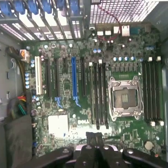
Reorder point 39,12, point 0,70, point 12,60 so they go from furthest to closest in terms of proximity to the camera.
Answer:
point 12,60
point 0,70
point 39,12

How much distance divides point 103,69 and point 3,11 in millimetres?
210

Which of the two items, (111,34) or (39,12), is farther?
(111,34)

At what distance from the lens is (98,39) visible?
1.055 feet

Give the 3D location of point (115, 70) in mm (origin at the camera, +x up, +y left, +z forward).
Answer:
(31, -74, 320)

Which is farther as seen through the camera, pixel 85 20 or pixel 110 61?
pixel 110 61

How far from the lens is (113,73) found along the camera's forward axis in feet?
1.058

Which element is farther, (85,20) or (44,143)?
(44,143)

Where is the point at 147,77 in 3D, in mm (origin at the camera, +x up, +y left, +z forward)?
(14, -150, 319)

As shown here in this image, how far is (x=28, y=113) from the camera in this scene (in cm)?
30.0

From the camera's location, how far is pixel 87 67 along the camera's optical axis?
0.323 m

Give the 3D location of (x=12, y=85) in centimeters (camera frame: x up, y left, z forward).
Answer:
(-0.3, 14.6, 28.5)

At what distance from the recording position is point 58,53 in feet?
1.068

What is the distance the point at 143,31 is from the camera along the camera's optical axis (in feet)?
1.042

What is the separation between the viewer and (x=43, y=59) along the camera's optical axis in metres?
0.314

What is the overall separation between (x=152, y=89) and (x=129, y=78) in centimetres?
6.0

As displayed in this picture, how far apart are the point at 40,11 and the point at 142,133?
1.065ft

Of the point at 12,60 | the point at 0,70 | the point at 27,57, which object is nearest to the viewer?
the point at 0,70

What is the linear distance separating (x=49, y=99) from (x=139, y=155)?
264 millimetres

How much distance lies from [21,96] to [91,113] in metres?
0.157

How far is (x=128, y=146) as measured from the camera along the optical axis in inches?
12.59

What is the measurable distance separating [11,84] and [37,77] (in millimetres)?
54

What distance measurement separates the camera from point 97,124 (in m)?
0.316
